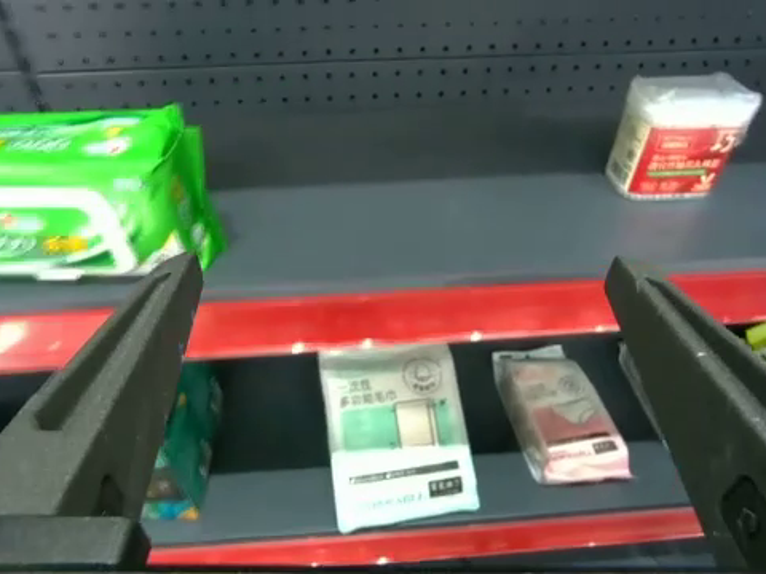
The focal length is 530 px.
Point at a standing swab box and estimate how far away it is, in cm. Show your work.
Pixel: (680, 136)
Edges: (665, 198), (700, 76)
Apparent size = √((700 − 665)² + (198 − 76)²) = 127 px
Real size ≈ 9.8 cm
Distance = focal length × real size / apparent size = 530 × 9.8 / 127 = 40.9 cm
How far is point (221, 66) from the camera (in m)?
0.57
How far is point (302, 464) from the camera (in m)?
0.76
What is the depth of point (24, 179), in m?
0.33
